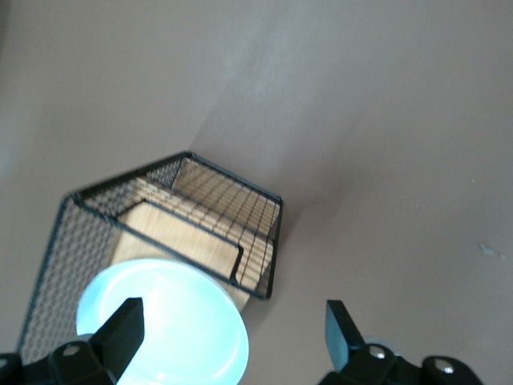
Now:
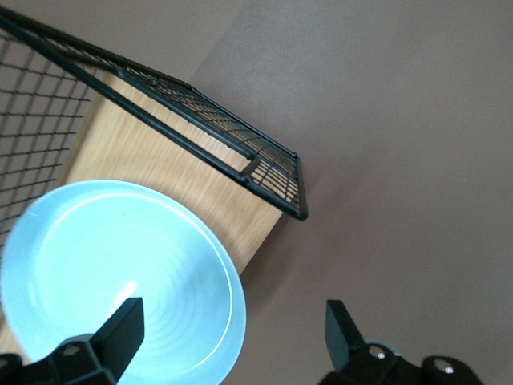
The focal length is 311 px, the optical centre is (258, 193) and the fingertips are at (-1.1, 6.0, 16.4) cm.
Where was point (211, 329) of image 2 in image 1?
[223, 349]
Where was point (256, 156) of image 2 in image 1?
[242, 241]
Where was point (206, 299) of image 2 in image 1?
[218, 328]
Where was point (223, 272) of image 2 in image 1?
[229, 308]
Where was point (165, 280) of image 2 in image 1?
[188, 319]
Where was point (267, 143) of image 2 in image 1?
[254, 199]
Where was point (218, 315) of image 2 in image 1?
[227, 338]
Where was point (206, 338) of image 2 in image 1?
[220, 355]
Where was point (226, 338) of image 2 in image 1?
[235, 354]
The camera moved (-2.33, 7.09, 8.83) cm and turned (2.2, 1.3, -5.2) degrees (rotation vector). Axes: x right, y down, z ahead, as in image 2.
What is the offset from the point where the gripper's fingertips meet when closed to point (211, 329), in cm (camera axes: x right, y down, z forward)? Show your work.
Same point in image 1: (223, 349)
Lens distortion: small
With the camera's turn undone = (223, 349) rotated by (-2.2, -1.3, 5.2) degrees = (200, 361)
Disparity in y = 361 - 329 = 32 px
Pixels from centre = 361 - 193 = 168 px
Depth = (focal length * move down - pixels from centre * move ahead) / disparity = (311 * 7.09 - 168 * 8.83) / 32 = (2204.99 - 1483.44) / 32 = 721.55 / 32 = 22.5 cm
Right of the camera = (x - centre x) * depth / focal length = (211 - 258) * 22.5 / 311 = -3.4 cm
Down from the camera = (y - centre y) * depth / focal length = (329 - 193) * 22.5 / 311 = 9.8 cm
Offset = (right, down, depth) - fingertips = (-3.4, 9.8, 22.5) - (-1.1, 6.0, 16.4) = (-2.3, 3.8, 6.1) cm
Between the fingers? no
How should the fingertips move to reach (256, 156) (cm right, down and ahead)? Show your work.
Same point in image 1: (242, 241)
Lens distortion: small
With the camera's turn undone = (242, 241) rotated by (-2.2, -1.3, 5.2) degrees = (230, 251)
Disparity in y = 251 - 156 = 95 px
Pixels from centre = 251 - 193 = 58 px
Depth = (focal length * move down - pixels from centre * move ahead) / disparity = (311 * 7.09 - 58 * 8.83) / 95 = (2204.99 - 512.14) / 95 = 1692.85 / 95 = 17.8 cm
Right of the camera = (x - centre x) * depth / focal length = (256 - 258) * 17.8 / 311 = -0.1 cm
Down from the camera = (y - centre y) * depth / focal length = (156 - 193) * 17.8 / 311 = -2.1 cm
Offset = (right, down, depth) - fingertips = (-0.1, -2.1, 17.8) - (-1.1, 6.0, 16.4) = (1.0, -8.1, 1.4) cm
Between the fingers? no
